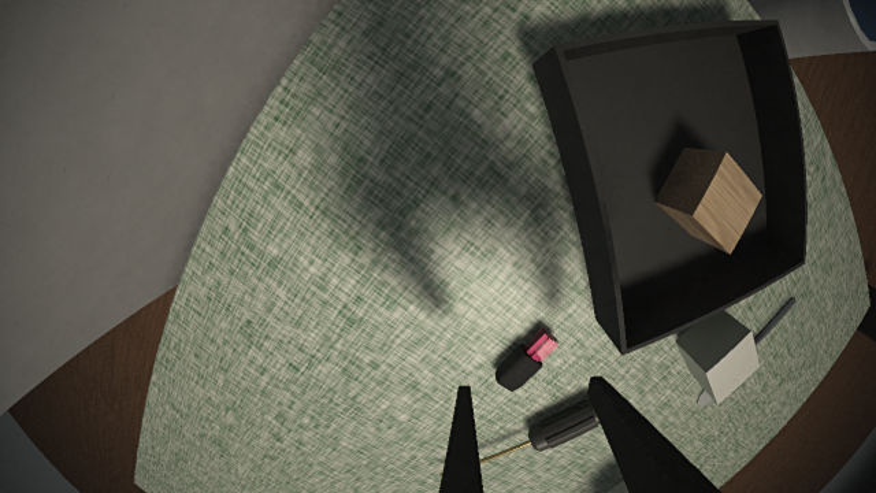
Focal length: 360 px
[INFO] required lateral move for the cube at <719, 354>: right
[INFO] forward gripper travel left to the screwdriver at <557, 429>: 1.3in
[INFO] the coin at <704, 399> left/right of gripper: right
[INFO] shift to point the gripper at the tray at <643, 149>: right 2.5in / up 4.2in
[INFO] viewer distance to the hex key at <774, 321>: 7.3in
